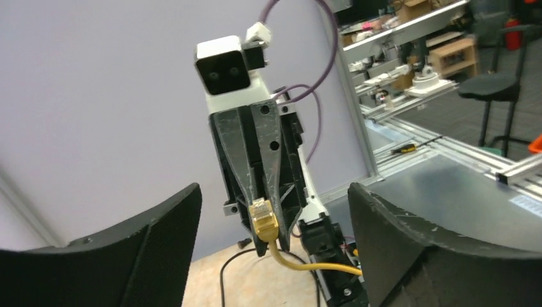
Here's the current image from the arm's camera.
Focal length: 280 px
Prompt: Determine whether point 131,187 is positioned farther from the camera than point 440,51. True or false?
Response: false

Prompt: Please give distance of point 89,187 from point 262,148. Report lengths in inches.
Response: 32.5

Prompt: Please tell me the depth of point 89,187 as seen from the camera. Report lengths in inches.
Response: 32.4

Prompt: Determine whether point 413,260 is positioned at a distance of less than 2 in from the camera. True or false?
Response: false

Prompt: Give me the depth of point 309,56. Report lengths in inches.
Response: 30.8

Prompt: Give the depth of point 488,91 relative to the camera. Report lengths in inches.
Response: 64.4

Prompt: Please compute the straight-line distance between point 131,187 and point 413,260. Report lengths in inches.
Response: 35.5

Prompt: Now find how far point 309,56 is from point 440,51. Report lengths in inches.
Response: 130.8

